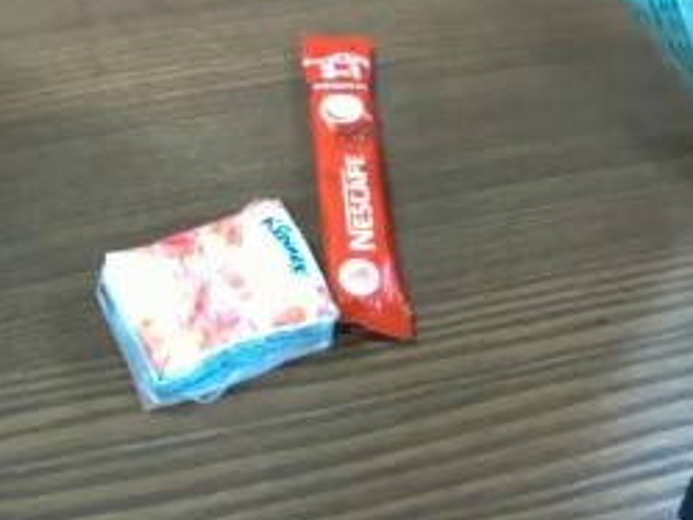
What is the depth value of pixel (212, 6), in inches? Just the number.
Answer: 16.7
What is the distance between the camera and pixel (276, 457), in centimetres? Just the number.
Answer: 30.8
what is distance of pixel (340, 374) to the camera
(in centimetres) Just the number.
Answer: 32.9
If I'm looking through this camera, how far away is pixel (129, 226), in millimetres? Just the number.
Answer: 346
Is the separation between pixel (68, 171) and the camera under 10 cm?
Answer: No
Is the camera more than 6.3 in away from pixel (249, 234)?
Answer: Yes
